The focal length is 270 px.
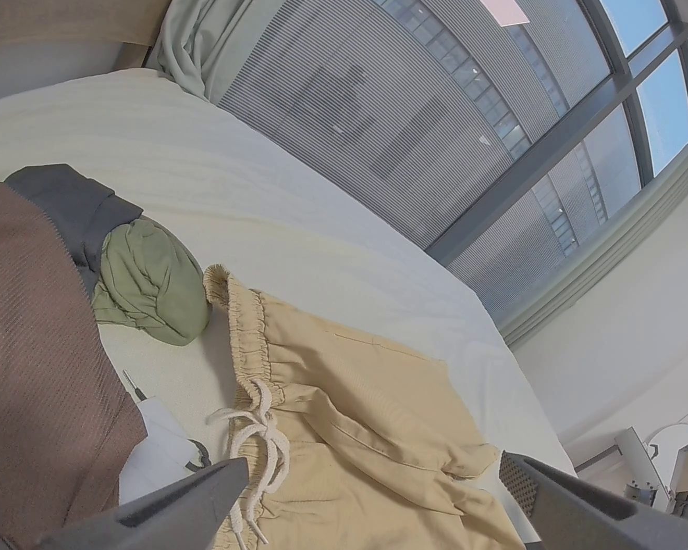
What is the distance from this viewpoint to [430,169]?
1284 mm

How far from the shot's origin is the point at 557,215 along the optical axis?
1.39 m

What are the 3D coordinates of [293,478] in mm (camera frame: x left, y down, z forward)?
(45, 164, 181)

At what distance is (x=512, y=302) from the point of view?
1644 mm

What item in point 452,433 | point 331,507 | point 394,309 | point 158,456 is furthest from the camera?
point 394,309

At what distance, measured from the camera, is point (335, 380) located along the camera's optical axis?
0.21m

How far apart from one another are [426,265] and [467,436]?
80.2 cm

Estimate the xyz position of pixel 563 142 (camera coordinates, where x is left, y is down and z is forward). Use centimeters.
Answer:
(-108.5, -73.0, 107.9)

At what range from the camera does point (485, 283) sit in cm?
163.1

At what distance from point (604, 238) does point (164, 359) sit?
2136 millimetres

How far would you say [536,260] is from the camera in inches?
62.19

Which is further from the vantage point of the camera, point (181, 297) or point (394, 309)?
point (394, 309)

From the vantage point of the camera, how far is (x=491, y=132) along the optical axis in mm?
1181

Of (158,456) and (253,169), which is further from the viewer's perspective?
(253,169)

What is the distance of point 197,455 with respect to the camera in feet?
0.52

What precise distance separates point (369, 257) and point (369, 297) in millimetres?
193

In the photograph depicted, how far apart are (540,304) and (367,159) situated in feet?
4.74

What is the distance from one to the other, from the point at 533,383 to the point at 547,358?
21.9 centimetres

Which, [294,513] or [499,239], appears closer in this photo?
[294,513]

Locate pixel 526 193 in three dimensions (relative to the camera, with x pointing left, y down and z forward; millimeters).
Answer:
(-978, -484, 1290)

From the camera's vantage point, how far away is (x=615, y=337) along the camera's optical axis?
4.274 ft

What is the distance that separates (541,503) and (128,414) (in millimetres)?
224

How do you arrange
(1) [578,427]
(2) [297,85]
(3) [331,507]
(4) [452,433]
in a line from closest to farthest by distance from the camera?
(3) [331,507] < (4) [452,433] < (2) [297,85] < (1) [578,427]
